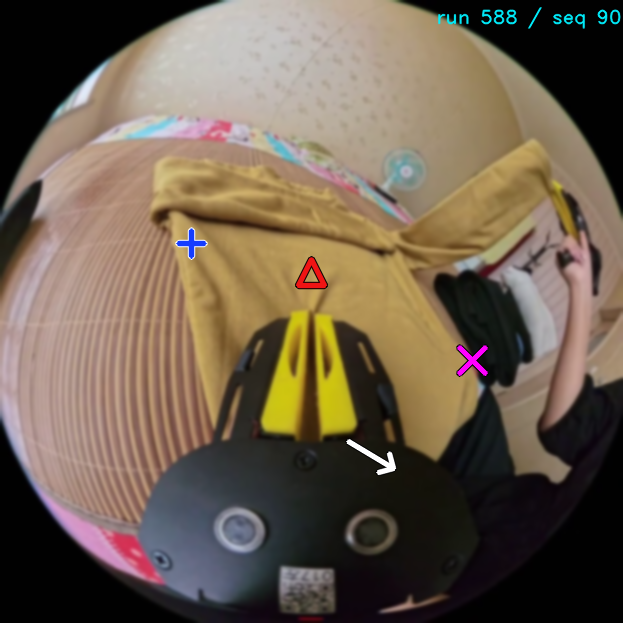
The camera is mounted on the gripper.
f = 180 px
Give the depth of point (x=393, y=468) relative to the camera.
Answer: about 42 millimetres
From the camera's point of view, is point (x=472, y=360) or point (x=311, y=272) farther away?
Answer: point (x=472, y=360)
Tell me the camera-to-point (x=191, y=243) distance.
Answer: about 144 millimetres
